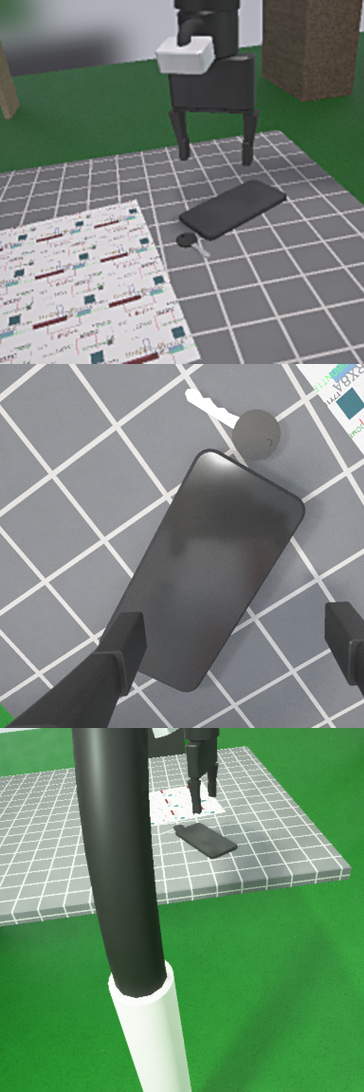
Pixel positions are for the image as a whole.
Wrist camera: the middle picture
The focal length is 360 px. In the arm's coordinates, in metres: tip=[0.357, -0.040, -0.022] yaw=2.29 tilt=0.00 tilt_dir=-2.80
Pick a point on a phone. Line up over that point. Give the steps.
Phone: pixel (207, 565)
Going straight down, the gripper lands at: (231, 572)
Offset right in the picture ≈ -0.015 m
Offset up in the picture ≈ 0.005 m
Picture right, in the arm's axes = (cos(yaw), sin(yaw)) = (cos(2.29), sin(2.29)) = (-0.659, 0.752)
Picture up, in the arm's axes = (-sin(yaw), cos(yaw)) = (-0.752, -0.659)
Move = offset right · picture right + offset up · picture up = -0.015 · (-0.659, 0.752) + 0.005 · (-0.752, -0.659) = (0.006, -0.015) m
Goal = tip + move = (0.357, -0.040) + (0.006, -0.015) = (0.363, -0.055) m
Length of the move = √(0.006² + (-0.015)²) = 0.016 m
Lined up to begin with (within 0.02 m)? 0.016 < 0.02, so yes
